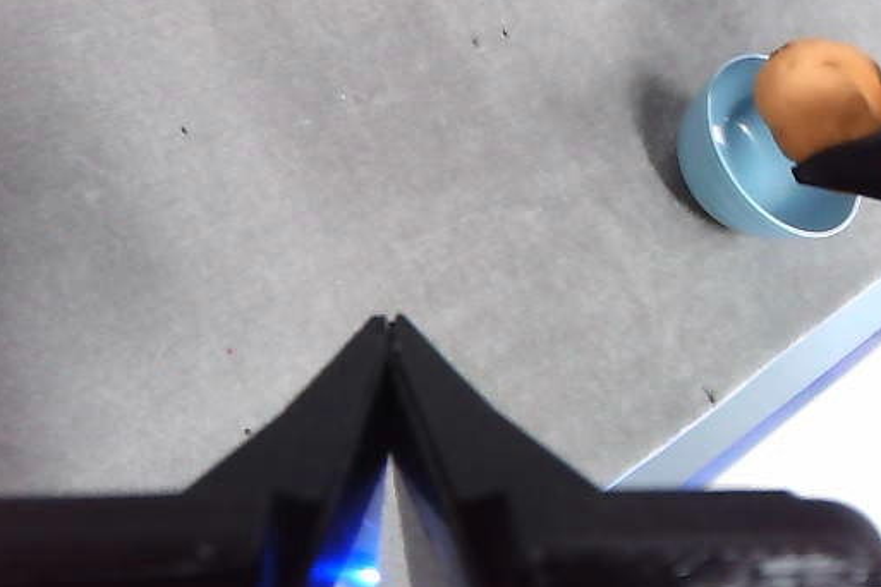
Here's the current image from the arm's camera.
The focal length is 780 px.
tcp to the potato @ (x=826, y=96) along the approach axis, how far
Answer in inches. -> approximately 9.8 in
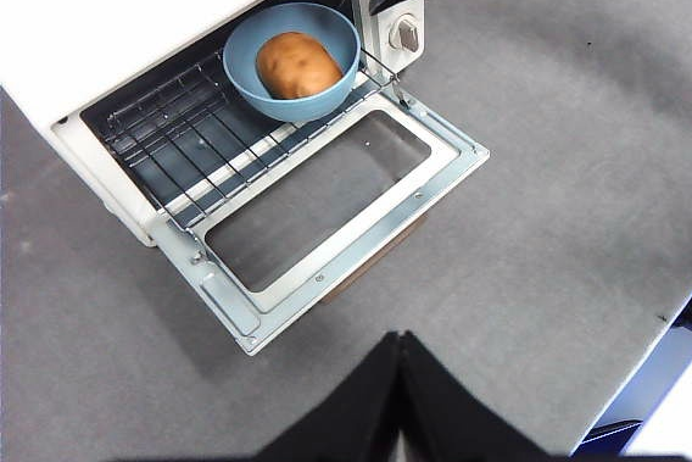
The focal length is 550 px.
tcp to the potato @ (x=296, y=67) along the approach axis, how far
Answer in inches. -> approximately 15.7 in
